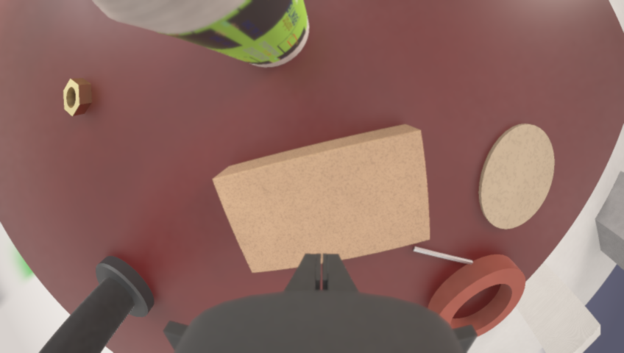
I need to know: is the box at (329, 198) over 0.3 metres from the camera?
Nope

